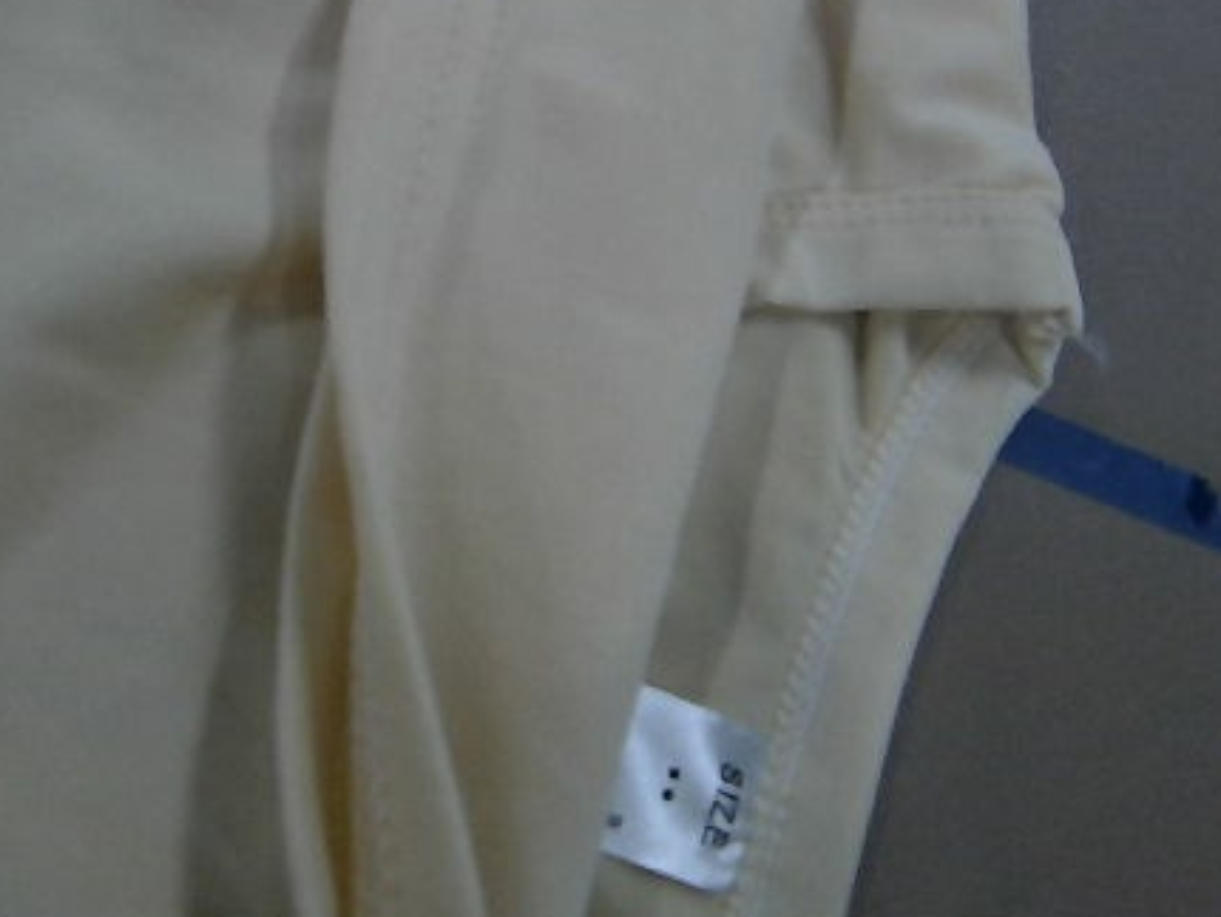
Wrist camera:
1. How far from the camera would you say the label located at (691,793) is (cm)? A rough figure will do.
17
